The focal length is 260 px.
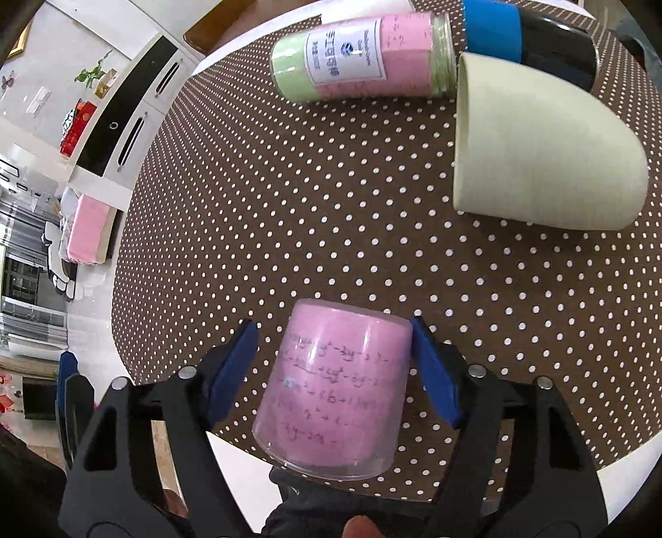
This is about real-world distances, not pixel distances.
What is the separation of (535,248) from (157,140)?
51.7 cm

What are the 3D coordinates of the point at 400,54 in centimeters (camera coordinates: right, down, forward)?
(4.0, -11.8, 11.1)

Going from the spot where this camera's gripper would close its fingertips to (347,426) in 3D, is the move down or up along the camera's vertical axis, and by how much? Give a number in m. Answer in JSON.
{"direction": "down", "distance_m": 0.023}

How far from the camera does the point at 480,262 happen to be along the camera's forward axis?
0.123 metres

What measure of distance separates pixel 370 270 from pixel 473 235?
0.207 feet

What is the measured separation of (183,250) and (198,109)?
23.4 centimetres

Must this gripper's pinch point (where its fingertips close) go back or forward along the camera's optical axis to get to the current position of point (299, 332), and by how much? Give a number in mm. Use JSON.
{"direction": "back", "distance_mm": 31}

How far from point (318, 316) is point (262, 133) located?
0.194 meters

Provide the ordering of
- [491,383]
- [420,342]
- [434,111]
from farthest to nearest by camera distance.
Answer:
[434,111]
[420,342]
[491,383]

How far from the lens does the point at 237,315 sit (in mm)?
177

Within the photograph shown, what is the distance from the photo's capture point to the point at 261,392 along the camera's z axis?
0.154 m

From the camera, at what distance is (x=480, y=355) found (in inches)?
4.38

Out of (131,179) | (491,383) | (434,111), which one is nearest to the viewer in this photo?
(491,383)

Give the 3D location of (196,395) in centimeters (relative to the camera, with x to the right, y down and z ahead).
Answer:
(-4.5, 4.6, 6.6)

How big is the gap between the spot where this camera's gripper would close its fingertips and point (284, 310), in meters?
0.046

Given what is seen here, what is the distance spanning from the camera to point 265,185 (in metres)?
0.196

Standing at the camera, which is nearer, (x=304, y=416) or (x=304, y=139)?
(x=304, y=416)

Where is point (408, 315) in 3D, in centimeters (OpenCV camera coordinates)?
(4.2, 3.3, 13.2)

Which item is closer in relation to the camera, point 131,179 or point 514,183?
point 514,183

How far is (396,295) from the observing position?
138mm

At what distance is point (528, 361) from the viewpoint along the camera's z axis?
9.8 centimetres

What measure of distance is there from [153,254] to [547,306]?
36.1 centimetres

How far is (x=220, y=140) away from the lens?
24.5cm

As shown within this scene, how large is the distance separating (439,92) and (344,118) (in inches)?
3.15

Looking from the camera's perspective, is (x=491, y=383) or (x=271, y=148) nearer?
(x=491, y=383)

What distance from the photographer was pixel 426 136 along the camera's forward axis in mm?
152

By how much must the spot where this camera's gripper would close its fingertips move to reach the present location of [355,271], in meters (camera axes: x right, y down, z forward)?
(0.012, -0.027, 0.021)
